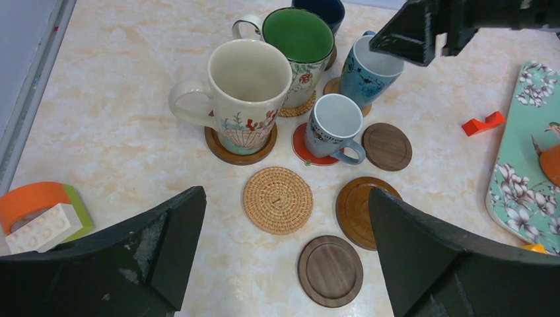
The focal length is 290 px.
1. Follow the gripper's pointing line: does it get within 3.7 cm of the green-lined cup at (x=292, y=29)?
no
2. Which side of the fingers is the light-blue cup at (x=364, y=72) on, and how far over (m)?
right by 0.112 m
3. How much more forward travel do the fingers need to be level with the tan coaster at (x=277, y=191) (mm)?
approximately 145 mm
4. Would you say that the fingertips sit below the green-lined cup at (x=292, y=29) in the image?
yes
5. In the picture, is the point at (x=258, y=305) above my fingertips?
no
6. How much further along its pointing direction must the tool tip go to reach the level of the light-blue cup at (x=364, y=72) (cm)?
approximately 26.9 cm
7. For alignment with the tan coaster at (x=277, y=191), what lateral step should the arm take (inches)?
left by 0.4 in
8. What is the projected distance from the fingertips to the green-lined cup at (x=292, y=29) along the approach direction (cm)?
approximately 33.5 cm
